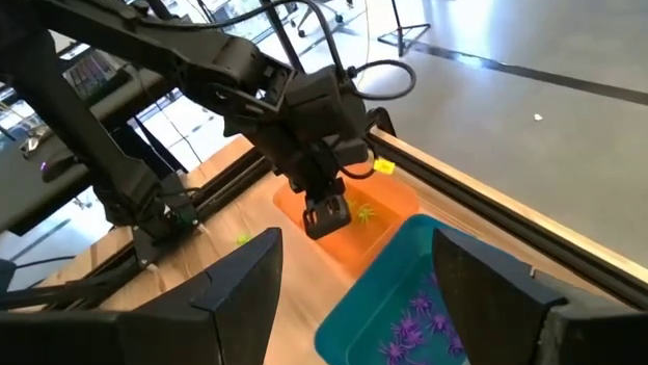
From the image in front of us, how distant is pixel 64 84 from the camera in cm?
40.7

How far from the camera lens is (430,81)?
2.10 m

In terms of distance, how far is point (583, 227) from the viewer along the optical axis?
1.18m

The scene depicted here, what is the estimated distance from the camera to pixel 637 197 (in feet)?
3.86

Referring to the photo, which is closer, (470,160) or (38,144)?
(38,144)

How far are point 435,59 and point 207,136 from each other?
1.77 m

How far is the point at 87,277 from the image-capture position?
62.9 centimetres

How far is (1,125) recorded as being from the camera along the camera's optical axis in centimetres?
251.5

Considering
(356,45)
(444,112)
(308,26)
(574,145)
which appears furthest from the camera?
(308,26)

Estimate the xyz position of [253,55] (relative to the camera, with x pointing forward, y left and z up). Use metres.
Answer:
(0.341, 0.071, 0.128)

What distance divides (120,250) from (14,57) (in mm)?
402

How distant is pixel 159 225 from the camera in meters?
0.58

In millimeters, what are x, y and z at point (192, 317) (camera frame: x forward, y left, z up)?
(54, 21, -22)

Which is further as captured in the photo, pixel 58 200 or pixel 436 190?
pixel 58 200

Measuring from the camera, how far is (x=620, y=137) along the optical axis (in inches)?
53.26

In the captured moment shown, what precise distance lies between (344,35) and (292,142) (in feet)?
9.64

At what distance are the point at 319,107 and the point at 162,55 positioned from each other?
0.509 ft

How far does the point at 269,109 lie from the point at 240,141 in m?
0.47

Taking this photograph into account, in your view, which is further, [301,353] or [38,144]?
[38,144]

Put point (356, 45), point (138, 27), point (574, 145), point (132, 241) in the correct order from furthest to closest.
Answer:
point (356, 45) → point (574, 145) → point (132, 241) → point (138, 27)

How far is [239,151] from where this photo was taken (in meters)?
0.74

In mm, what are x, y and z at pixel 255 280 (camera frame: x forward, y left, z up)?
(77, 15, -22)

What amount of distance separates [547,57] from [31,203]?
2327mm
